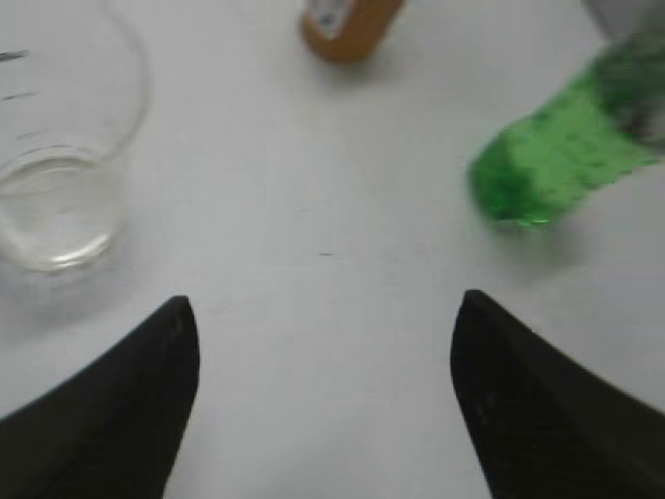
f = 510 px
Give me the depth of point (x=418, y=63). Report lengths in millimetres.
308

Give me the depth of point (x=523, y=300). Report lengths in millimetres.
268

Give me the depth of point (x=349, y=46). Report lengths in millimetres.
282

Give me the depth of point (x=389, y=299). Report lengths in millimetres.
248

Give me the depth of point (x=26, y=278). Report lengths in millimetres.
210

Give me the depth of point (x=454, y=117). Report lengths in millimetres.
298

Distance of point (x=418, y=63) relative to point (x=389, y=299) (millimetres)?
149

